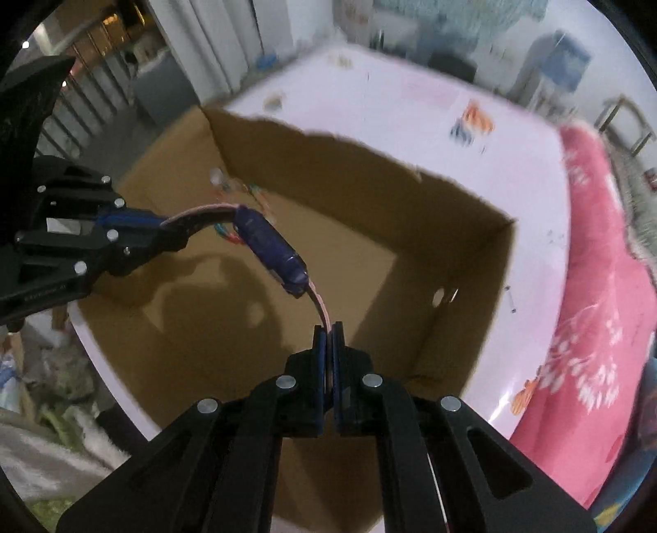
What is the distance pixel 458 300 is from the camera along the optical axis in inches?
7.24

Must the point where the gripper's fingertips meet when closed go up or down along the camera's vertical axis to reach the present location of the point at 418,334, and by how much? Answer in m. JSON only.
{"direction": "down", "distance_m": 0.023}

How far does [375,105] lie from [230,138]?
0.248 metres

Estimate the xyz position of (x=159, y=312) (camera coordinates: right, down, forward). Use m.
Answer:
(-0.192, 0.049, 0.244)

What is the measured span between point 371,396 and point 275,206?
0.243 meters

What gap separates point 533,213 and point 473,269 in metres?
0.187

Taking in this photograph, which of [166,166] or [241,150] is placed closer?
[166,166]

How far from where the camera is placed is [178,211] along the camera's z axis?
0.242 metres

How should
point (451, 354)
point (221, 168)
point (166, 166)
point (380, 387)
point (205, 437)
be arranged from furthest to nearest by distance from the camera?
point (221, 168) → point (166, 166) → point (451, 354) → point (380, 387) → point (205, 437)

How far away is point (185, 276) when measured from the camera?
257mm

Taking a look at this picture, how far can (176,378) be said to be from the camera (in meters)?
0.178

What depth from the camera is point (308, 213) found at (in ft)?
0.884

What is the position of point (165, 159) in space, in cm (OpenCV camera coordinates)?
(-15.5, -10.8, 19.1)

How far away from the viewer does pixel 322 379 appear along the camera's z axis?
0.276 ft

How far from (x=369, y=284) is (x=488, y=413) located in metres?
0.179

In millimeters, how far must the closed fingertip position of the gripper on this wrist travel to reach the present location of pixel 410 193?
116

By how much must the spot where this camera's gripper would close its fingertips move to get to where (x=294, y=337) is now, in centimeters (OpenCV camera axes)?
(-3.0, 2.5, 9.9)

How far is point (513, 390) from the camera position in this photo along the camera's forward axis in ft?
0.580

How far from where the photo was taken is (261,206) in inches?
10.92

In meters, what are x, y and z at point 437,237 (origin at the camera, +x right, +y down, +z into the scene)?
(0.091, -0.027, 0.191)

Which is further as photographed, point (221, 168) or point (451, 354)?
point (221, 168)

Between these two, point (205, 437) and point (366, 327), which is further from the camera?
point (366, 327)

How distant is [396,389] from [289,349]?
165 millimetres

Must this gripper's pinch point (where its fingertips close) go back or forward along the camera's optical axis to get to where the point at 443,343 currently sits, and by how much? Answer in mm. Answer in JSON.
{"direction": "forward", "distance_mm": 37}

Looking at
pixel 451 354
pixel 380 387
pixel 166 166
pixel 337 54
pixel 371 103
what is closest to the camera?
pixel 380 387

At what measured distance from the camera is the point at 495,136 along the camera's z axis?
0.300 m

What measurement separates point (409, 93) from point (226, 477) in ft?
1.663
